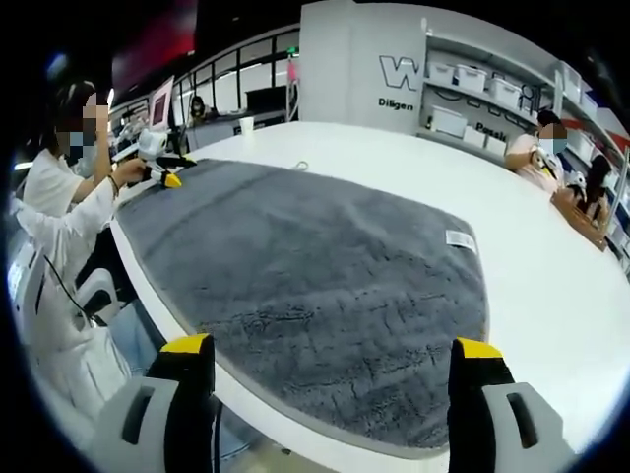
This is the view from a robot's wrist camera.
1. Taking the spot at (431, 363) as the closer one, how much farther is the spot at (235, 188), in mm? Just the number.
223
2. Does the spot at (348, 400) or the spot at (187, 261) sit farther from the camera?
spot at (187, 261)
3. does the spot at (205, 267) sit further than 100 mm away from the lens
Yep.
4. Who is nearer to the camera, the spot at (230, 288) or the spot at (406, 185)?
spot at (230, 288)
